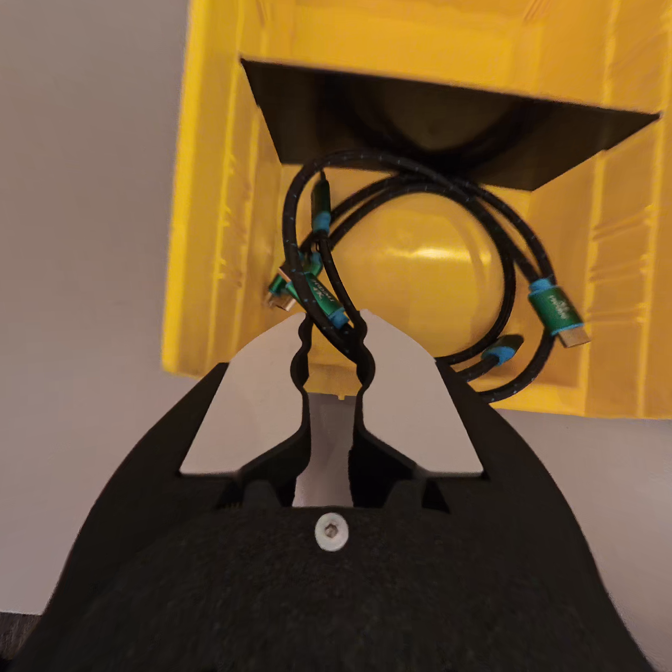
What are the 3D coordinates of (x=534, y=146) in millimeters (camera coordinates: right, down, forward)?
(113, -108, 160)

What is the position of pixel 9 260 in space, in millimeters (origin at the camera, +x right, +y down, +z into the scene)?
(-228, -52, 197)

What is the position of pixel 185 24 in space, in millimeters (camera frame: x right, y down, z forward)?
(-107, -222, 201)

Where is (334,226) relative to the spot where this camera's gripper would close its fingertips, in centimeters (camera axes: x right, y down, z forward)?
(0.0, -6.7, 5.6)

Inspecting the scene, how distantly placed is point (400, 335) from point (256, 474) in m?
0.07

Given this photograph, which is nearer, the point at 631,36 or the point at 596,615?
the point at 596,615

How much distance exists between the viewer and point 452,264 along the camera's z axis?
0.20 meters

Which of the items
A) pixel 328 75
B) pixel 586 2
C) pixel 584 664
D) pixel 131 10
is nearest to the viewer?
pixel 584 664

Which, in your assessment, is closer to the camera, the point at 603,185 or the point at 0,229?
the point at 603,185

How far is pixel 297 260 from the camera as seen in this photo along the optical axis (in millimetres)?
122

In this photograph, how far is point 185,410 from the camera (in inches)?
3.02

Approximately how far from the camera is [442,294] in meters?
0.20

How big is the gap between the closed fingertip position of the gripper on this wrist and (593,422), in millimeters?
220

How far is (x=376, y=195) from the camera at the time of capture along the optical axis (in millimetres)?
196

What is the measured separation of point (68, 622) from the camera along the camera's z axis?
0.139ft

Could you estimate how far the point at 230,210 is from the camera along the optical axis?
131 mm

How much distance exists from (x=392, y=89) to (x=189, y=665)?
19.2 cm

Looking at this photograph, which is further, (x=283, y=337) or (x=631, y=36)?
(x=631, y=36)

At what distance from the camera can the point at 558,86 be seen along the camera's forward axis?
0.19 meters

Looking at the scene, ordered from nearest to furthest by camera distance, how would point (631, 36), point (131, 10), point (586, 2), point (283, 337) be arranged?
point (283, 337) < point (631, 36) < point (586, 2) < point (131, 10)

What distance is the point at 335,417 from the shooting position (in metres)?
0.20

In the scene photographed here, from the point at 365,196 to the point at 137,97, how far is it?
177 mm

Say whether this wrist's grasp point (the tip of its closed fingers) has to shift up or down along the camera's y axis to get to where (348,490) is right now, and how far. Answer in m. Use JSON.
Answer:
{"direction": "down", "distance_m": 0.122}

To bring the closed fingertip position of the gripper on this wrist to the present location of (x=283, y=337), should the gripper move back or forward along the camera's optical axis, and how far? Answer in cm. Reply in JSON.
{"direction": "back", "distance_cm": 3.7}

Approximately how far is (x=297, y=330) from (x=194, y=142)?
77 mm

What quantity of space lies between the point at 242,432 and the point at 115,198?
22.1 centimetres

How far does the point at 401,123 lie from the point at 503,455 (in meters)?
0.17
